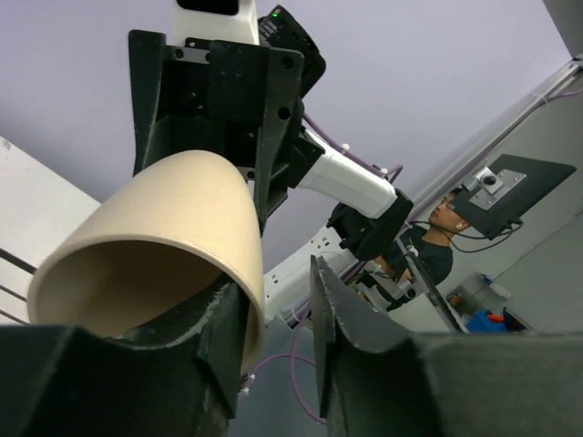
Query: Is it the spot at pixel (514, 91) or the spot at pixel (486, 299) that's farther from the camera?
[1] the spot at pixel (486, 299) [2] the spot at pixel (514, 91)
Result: 1
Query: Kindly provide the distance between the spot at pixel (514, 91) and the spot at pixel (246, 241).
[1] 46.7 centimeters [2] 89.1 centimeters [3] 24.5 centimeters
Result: 2
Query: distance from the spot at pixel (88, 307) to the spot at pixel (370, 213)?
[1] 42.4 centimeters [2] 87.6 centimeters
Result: 1
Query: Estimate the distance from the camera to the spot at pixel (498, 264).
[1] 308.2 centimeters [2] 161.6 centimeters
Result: 1
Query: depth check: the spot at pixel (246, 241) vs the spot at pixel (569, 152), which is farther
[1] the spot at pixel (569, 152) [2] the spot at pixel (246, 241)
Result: 1
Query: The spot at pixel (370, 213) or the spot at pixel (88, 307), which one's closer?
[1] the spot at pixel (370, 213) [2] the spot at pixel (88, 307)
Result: 2
